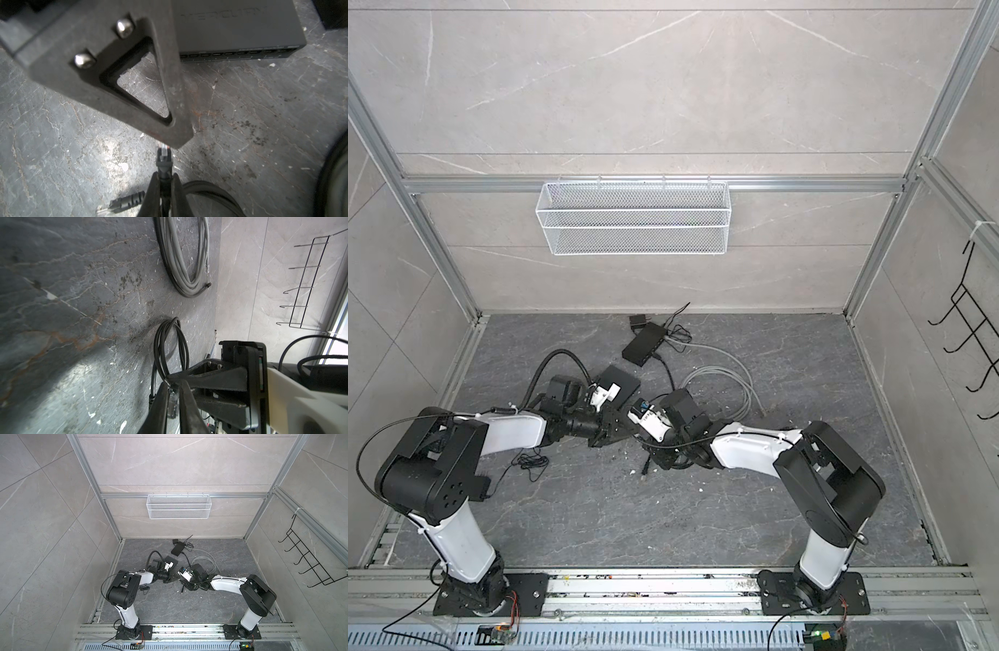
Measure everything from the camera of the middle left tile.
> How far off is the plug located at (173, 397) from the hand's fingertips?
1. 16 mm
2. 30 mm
1
